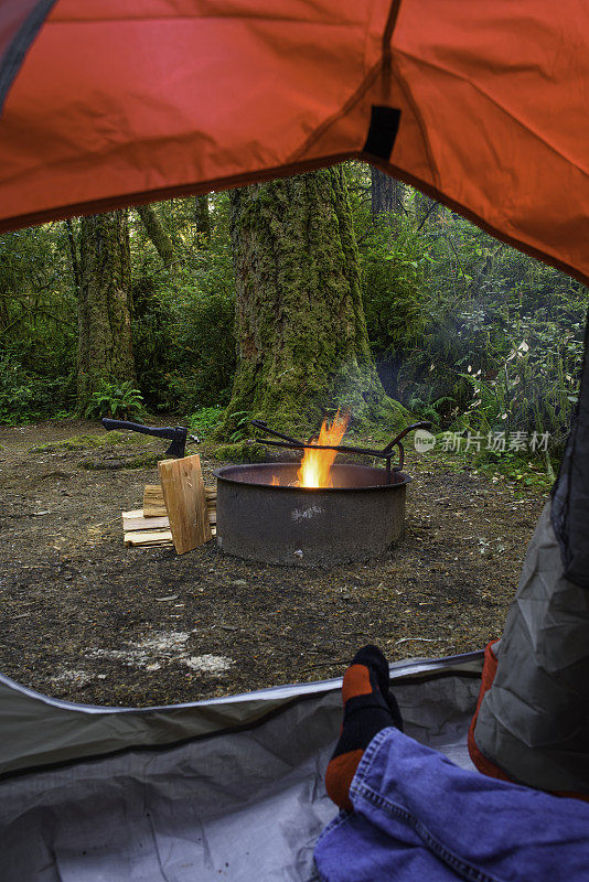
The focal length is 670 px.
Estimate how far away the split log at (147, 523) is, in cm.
402.1
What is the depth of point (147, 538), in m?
3.859
